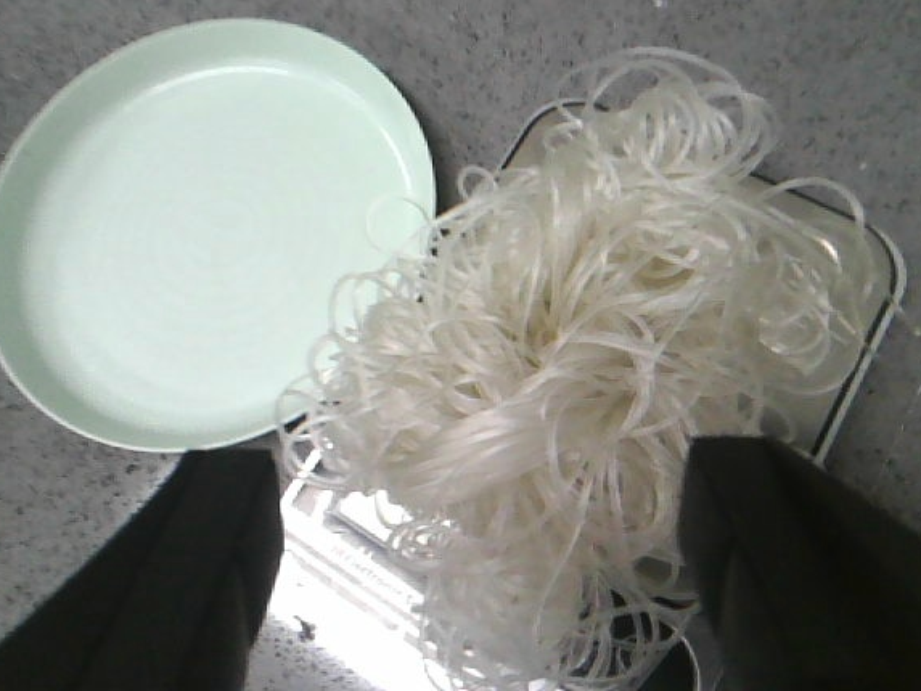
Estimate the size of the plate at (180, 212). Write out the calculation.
Physical span ≈ 18.7 cm
Edge pixels: (47, 411), (329, 39)
Span in pixels = √((329 - 47)² + (411 - 39)²) = 467 px
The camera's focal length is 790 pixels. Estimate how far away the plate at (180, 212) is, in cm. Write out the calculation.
Distance = focal length · physical span / span in pixels = 790 · 18.7 / 467 = 31.6 cm
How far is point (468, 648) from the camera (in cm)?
24.8
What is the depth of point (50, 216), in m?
0.342
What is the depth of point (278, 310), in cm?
31.9
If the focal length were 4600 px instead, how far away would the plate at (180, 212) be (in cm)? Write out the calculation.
Distance = focal length · physical span / span in pixels = 4600 · 18.7 / 467 = 184.2 cm
